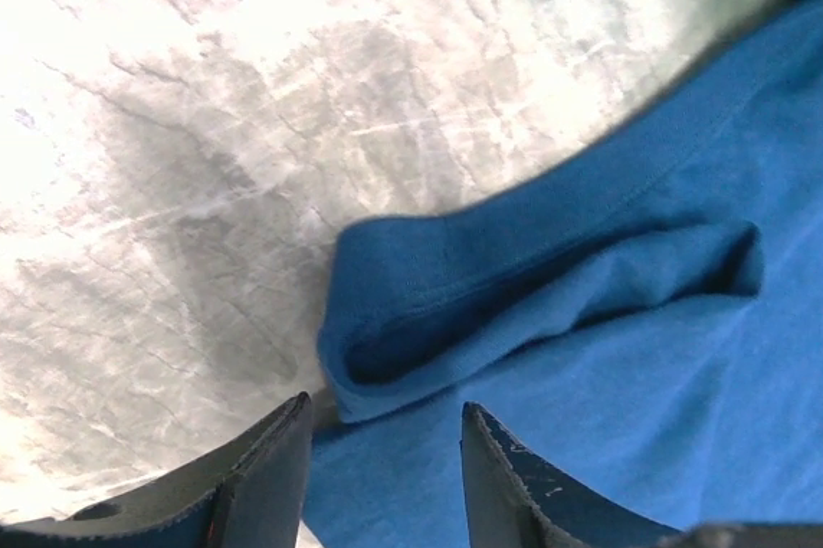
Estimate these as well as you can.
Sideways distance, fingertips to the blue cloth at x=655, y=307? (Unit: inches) right by 3.4
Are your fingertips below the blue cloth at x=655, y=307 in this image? yes
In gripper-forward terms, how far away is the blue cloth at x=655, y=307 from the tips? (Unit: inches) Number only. 1.8
